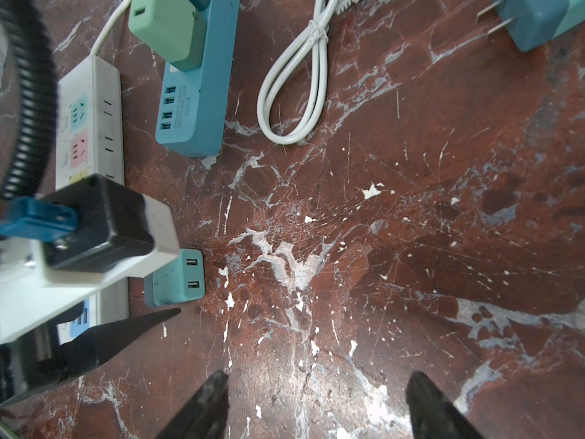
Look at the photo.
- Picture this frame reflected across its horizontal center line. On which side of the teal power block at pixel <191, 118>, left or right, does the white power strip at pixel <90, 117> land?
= left
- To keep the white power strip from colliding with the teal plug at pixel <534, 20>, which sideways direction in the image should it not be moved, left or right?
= right
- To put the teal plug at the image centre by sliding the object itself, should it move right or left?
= left
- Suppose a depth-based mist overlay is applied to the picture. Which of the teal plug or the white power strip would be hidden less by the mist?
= the teal plug
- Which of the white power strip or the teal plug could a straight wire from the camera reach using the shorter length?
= the teal plug
